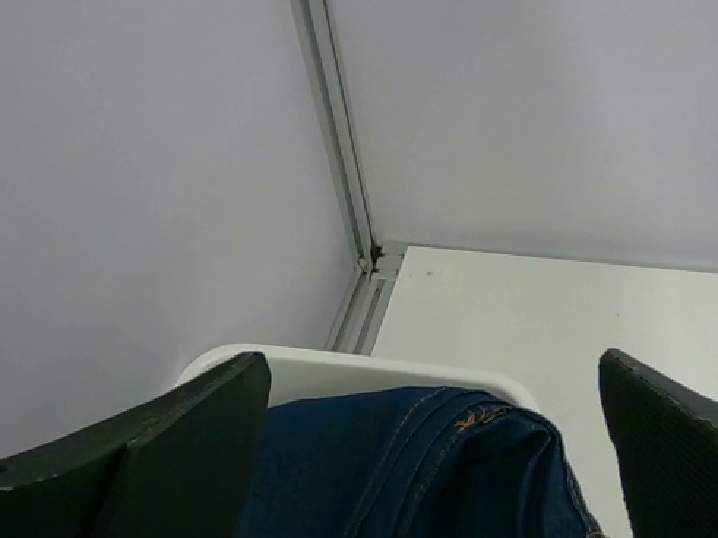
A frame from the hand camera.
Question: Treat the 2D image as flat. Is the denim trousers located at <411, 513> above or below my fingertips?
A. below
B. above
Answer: A

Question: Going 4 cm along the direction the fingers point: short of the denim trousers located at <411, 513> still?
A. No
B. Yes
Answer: A

